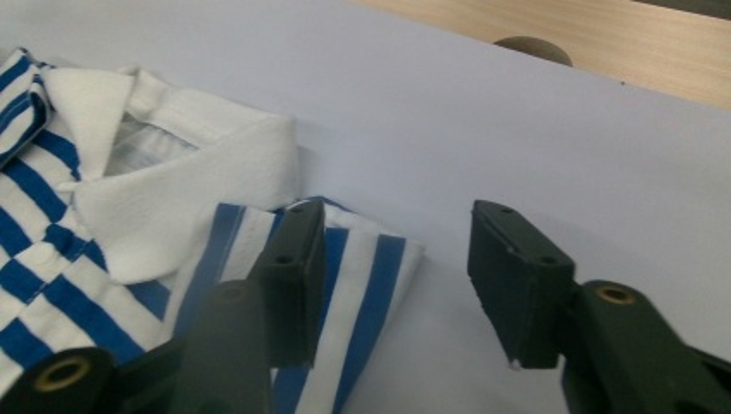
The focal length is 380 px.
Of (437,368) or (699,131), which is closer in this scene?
(437,368)

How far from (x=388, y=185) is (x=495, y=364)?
0.240 ft

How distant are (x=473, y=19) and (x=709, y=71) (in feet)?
0.414

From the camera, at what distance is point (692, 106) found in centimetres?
15.6

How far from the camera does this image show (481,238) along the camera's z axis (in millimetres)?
87

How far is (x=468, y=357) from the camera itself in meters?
0.113

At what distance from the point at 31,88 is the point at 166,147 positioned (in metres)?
0.073

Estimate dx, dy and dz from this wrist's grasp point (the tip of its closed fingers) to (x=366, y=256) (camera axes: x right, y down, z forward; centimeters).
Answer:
(-0.8, 1.1, 1.6)

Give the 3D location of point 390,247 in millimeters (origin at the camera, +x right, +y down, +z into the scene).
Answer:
(9, 14, 129)

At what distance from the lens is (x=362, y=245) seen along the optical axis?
0.130m

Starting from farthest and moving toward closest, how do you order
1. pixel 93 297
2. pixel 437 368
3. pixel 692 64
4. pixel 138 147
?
pixel 692 64 → pixel 138 147 → pixel 93 297 → pixel 437 368

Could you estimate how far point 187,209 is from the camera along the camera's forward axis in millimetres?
144

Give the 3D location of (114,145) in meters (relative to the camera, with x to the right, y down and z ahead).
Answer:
(-0.116, -0.028, 0.172)

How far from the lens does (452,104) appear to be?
0.169 metres

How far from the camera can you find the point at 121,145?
0.566 feet

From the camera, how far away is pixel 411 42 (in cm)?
19.5

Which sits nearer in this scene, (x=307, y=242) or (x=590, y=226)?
(x=307, y=242)

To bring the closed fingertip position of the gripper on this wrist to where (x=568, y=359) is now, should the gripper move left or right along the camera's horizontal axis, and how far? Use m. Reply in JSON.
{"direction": "right", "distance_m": 0.026}

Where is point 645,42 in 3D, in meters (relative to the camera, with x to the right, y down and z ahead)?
(0.157, -0.091, 0.207)

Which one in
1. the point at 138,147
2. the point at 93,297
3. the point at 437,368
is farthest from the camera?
the point at 138,147

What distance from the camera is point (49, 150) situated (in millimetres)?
176

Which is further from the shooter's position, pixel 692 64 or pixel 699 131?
pixel 692 64

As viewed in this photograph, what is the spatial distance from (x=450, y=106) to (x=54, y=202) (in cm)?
17.9

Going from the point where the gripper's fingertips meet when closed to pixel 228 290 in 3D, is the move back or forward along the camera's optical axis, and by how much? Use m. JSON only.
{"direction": "back", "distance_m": 0.044}

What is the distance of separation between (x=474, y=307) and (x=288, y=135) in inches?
3.64

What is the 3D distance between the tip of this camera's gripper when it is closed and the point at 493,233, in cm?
3.6

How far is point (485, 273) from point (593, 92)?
12.7 centimetres
